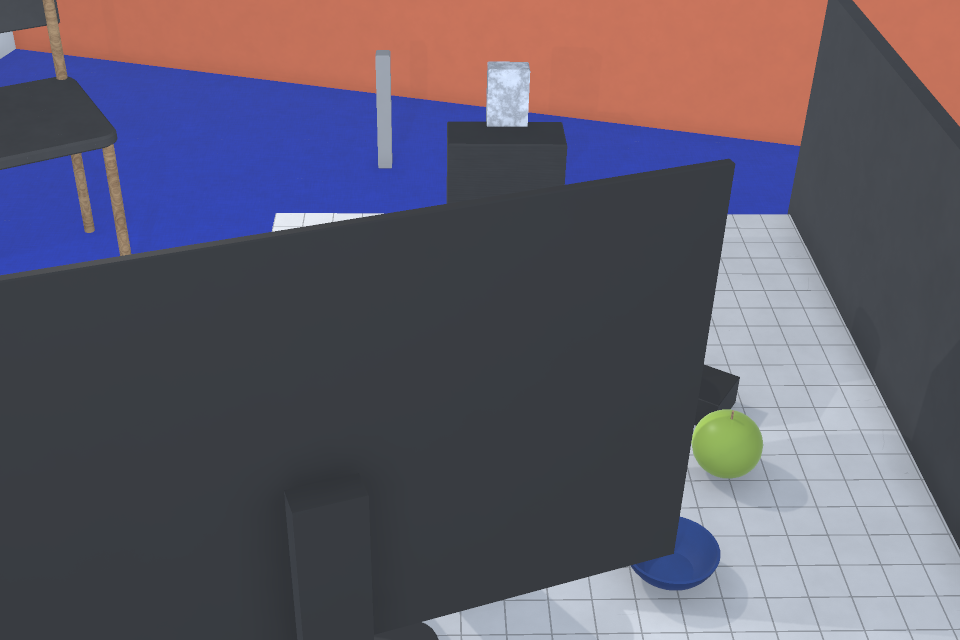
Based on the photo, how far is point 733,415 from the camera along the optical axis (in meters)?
1.269

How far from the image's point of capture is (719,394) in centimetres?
135.7

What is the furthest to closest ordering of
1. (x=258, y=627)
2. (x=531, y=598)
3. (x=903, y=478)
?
(x=903, y=478) → (x=531, y=598) → (x=258, y=627)

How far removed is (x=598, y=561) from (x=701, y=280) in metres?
0.276

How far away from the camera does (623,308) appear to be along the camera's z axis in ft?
2.887

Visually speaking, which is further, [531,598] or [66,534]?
[531,598]

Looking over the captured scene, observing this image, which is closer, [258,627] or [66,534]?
[66,534]

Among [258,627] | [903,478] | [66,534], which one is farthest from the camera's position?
[903,478]

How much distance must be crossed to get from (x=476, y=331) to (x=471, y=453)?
11.1 centimetres

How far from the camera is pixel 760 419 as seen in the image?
54.45 inches

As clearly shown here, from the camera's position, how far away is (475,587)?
98.7 centimetres

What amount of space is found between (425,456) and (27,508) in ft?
0.902

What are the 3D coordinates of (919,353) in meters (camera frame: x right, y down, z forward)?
(0.478, 0.036, 1.316)

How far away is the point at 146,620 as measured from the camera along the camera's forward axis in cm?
87.7

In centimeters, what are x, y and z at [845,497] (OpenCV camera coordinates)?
(38.6, 18.8, 127.7)

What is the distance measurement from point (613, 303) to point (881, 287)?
0.669 m

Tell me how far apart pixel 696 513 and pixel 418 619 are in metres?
0.386

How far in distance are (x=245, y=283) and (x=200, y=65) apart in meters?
3.820

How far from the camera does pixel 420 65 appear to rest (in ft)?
13.639

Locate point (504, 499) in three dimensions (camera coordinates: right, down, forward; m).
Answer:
(0.019, 0.140, 0.943)

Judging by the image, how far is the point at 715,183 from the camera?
0.848 metres

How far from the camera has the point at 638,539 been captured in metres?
1.029

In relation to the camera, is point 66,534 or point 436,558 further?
point 436,558
